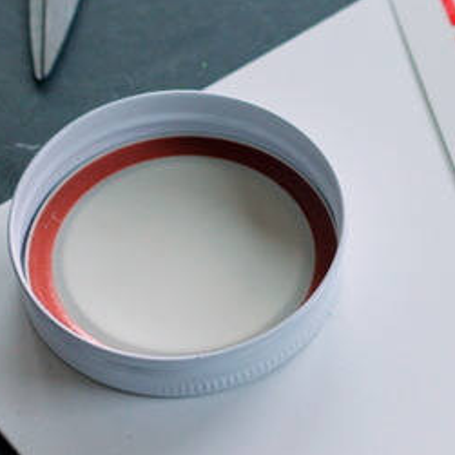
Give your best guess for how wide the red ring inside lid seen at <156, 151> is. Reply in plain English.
The true width of the red ring inside lid seen at <156, 151> is 6.2 centimetres.
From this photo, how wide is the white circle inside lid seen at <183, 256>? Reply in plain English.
Measured across, the white circle inside lid seen at <183, 256> comes to 5.6 centimetres.
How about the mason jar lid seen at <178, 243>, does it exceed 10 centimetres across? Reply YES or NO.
NO
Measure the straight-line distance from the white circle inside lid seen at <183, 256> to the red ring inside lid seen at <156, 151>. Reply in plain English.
Going straight from the white circle inside lid seen at <183, 256> to the red ring inside lid seen at <156, 151> covers 2.7 centimetres.
